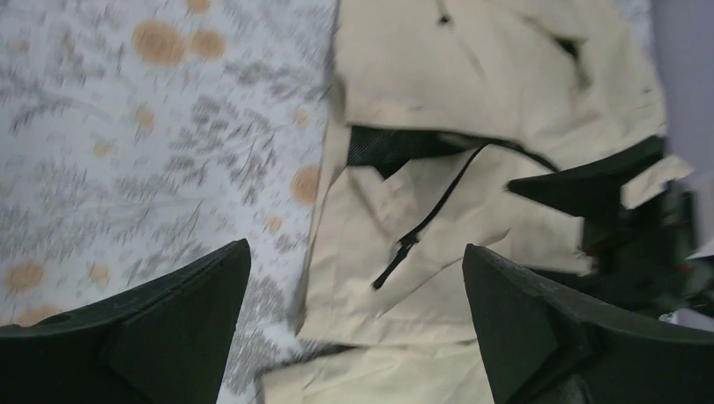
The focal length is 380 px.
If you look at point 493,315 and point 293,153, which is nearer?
point 493,315

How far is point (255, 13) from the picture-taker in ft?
1.207

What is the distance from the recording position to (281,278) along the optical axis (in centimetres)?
36.2

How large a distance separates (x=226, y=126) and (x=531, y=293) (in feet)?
1.040

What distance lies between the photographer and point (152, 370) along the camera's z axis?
0.269ft

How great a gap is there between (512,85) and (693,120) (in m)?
0.441

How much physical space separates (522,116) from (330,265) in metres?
0.347

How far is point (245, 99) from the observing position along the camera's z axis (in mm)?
358

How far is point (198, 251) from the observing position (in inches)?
13.01

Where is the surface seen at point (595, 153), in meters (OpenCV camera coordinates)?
(0.375, -0.077, 0.588)

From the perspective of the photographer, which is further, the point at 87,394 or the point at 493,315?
the point at 493,315

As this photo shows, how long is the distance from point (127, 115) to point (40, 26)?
0.084 meters

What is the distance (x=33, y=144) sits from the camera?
0.283 metres

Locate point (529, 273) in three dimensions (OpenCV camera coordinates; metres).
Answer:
(0.050, 0.021, 0.108)

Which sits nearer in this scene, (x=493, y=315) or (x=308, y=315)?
(x=493, y=315)

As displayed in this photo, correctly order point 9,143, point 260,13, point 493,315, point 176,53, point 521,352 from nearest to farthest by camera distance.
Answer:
point 521,352, point 493,315, point 9,143, point 176,53, point 260,13

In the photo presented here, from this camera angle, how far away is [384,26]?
0.432 m

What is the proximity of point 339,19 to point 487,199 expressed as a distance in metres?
0.273

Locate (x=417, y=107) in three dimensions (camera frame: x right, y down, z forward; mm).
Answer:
(64, -100, 402)

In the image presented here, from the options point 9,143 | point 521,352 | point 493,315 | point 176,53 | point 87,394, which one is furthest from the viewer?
point 176,53

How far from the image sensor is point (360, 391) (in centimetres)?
36.8

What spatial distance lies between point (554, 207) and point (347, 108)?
0.216m

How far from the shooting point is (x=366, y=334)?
37.2 cm
